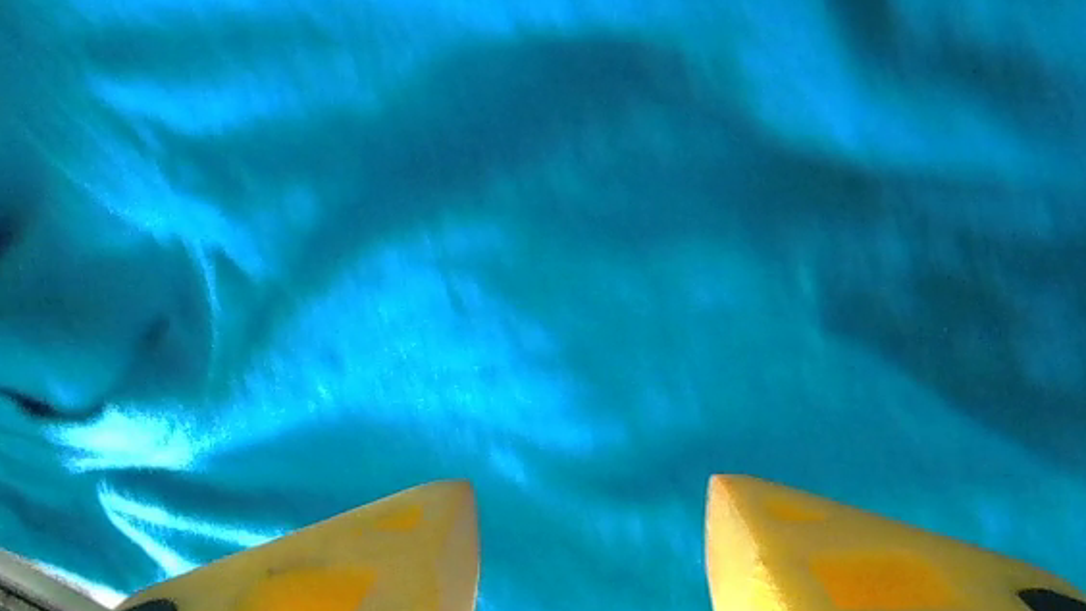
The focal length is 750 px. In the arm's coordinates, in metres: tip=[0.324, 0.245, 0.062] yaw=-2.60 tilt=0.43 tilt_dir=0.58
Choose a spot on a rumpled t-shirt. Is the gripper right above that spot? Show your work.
Rumpled t-shirt: at (542, 151)
Spot straight below the gripper: (676, 364)
Error right in the image ≈ -0.022 m
Error up in the image ≈ 0.034 m
Image right, in the arm's axes = (cos(yaw), sin(yaw)) = (cos(-2.60), sin(-2.60)) = (-0.857, -0.516)
Image up, in the arm's axes = (-sin(yaw), cos(yaw)) = (0.516, -0.857)
Move = error right · image right + error up · image up = -0.022 · (-0.857, -0.516) + 0.034 · (0.516, -0.857) = (0.036, -0.018) m
Goal = tip + move = (0.324, 0.245) + (0.036, -0.018) = (0.360, 0.227) m
Length of the move = √(0.036² + (-0.018)²) = 0.040 m
Lined up (within 0.02 m)? 0.040 ≥ 0.02, so no
